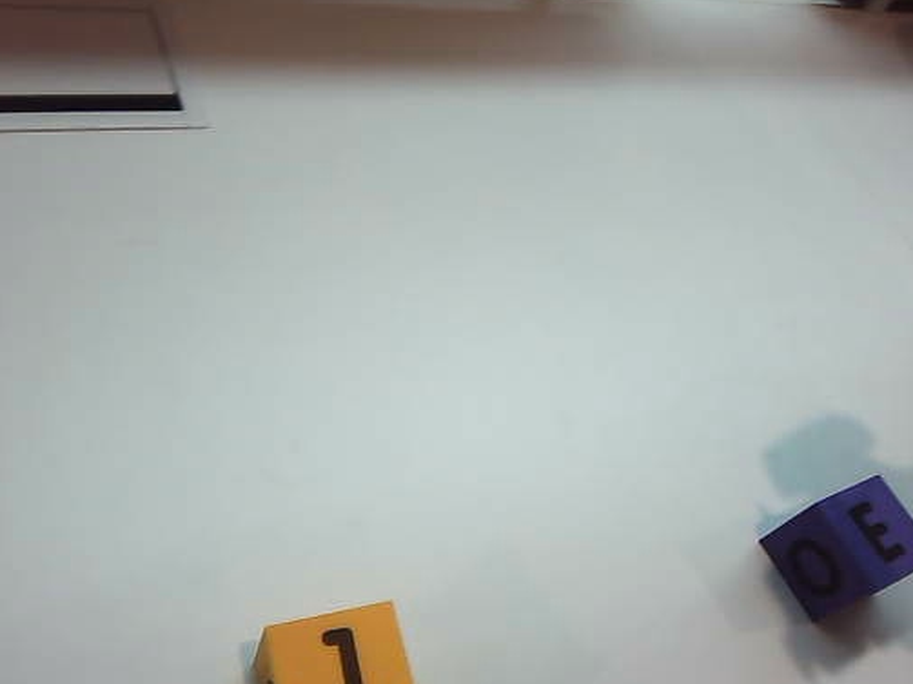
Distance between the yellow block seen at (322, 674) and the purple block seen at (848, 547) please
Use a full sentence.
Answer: The distance from the yellow block seen at (322, 674) to the purple block seen at (848, 547) is 26.9 cm.
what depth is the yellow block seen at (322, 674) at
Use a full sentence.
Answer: The estimated depth of the yellow block seen at (322, 674) from the camera is 30.8 cm.
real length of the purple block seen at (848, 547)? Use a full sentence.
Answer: Based on the photo, the length of the purple block seen at (848, 547) is estimated at 7.2 cm.
